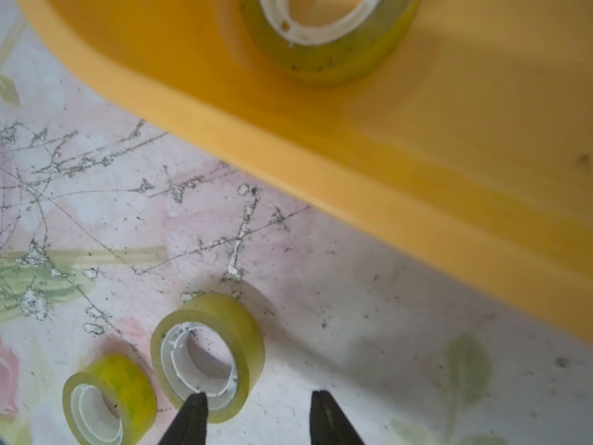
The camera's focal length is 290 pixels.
- Estimate the tape roll seen at (115,382)'s real width, not how big it looks in the image.
A: 20 cm
B: 5 cm
C: 41 cm
D: 10 cm
- B
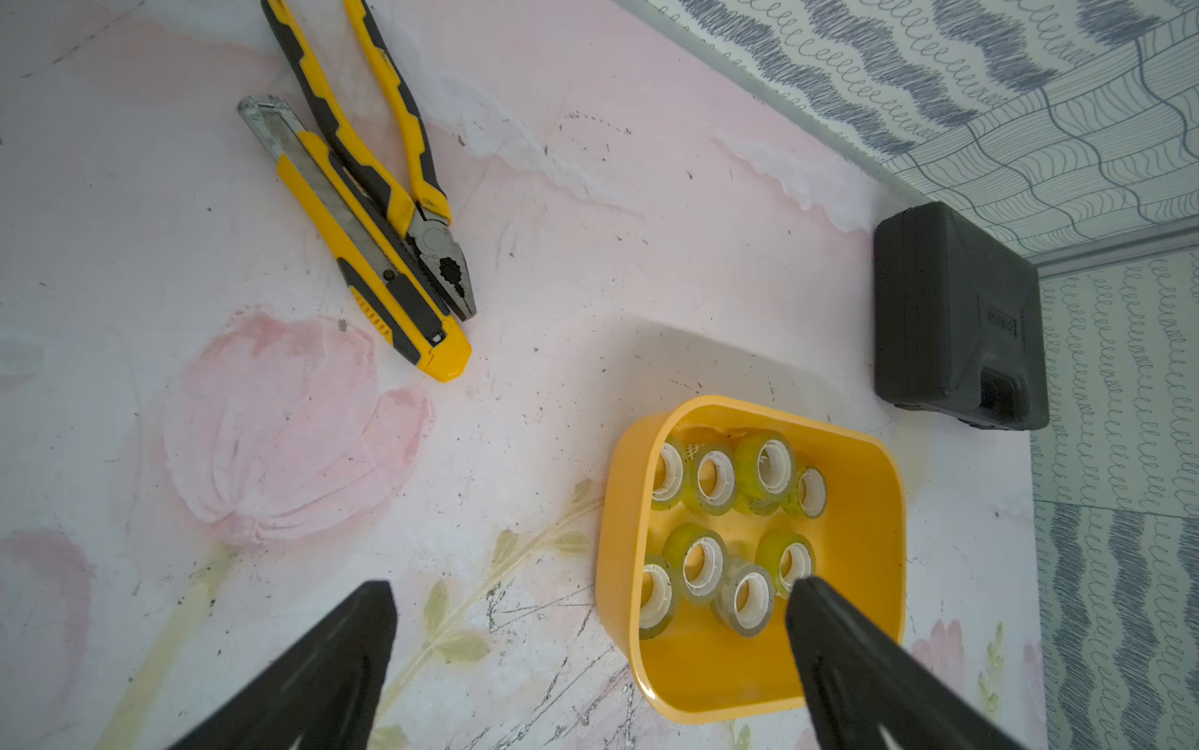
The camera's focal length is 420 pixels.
- Estimate the yellow utility knife seen at (406,310)'s real width, not how big it looks in the image.
A: 5 cm
B: 3 cm
- B
